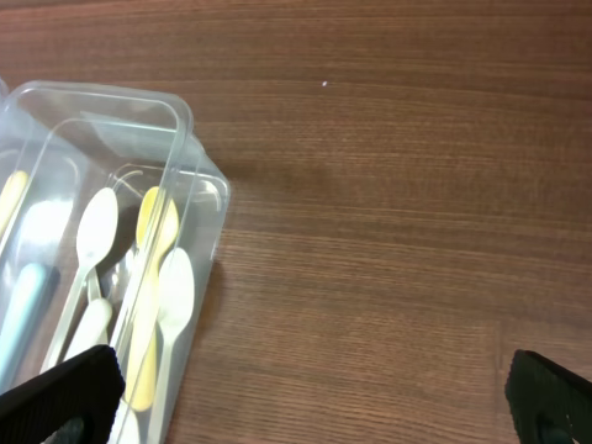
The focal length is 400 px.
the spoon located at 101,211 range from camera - 12.0 in.
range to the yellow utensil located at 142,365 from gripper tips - 8.8 in.
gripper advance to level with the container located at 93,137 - 8.8 in.
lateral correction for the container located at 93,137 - 6.5 in to the left.
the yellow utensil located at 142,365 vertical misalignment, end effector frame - 5.3 in down.
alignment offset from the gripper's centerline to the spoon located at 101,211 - 6.4 in to the left, 1.9 in down.
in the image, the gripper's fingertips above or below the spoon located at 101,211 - Below.
